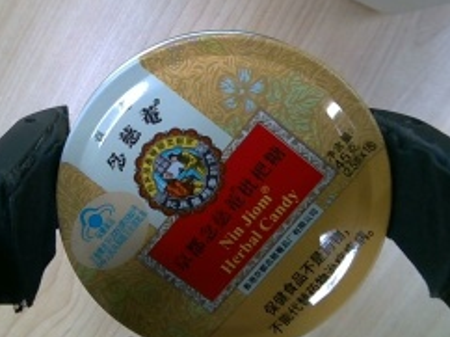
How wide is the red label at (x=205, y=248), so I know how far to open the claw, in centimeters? Around 1.4cm, I'd say.
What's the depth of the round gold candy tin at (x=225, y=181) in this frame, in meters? Maybe 0.082m.
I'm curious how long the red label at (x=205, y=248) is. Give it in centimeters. close to 3.5cm
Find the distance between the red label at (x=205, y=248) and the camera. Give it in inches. Estimated at 3.3in.
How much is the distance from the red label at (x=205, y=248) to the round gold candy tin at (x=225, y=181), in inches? approx 0.6in
